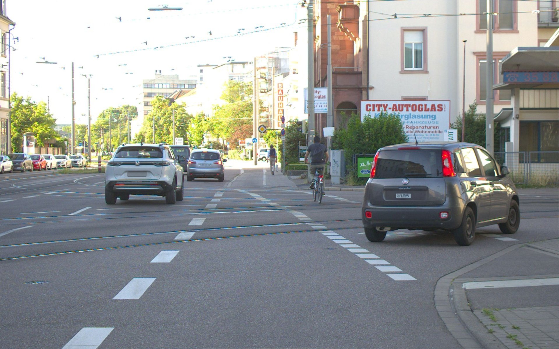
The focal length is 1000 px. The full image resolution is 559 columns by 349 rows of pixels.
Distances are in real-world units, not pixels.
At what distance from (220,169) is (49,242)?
33.7 metres

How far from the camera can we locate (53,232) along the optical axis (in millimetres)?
17183

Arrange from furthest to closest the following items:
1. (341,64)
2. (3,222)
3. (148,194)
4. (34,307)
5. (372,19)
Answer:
(341,64) → (372,19) → (148,194) → (3,222) → (34,307)

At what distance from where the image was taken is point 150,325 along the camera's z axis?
8.25 meters

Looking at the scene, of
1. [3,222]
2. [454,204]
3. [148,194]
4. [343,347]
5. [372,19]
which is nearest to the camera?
[343,347]

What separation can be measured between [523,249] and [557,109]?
34.6 m

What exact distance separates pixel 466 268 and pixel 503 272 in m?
0.53

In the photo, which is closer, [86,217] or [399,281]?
[399,281]

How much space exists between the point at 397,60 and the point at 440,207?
42203 millimetres

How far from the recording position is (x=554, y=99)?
155 feet

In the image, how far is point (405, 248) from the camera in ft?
48.0

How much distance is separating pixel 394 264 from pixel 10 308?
16.7 ft

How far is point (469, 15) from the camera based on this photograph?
5487cm

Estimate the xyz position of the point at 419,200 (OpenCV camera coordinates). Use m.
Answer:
(2.00, 0.41, 14.01)

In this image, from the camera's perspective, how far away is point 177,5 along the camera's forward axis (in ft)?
162

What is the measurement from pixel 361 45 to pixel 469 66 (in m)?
8.25

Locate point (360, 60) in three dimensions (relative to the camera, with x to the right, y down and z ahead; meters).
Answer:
(5.04, -6.67, 60.89)

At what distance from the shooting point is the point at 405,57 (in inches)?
2180

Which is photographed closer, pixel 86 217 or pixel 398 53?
pixel 86 217

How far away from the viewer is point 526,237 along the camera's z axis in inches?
638

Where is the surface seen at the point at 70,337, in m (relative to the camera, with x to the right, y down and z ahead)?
(-1.61, 1.29, 7.78)

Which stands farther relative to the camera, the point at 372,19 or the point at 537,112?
the point at 372,19

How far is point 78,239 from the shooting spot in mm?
16205
